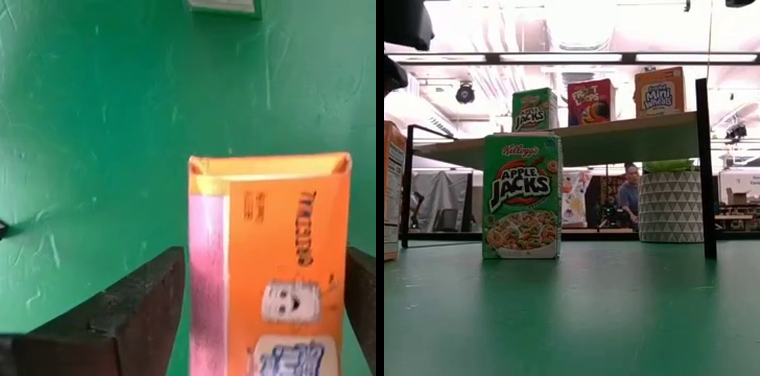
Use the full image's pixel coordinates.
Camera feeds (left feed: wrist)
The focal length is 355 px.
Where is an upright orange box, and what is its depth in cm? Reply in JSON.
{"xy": [277, 274], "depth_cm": 8.7}
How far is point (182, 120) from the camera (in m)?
0.211
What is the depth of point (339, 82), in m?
0.195
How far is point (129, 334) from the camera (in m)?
0.064
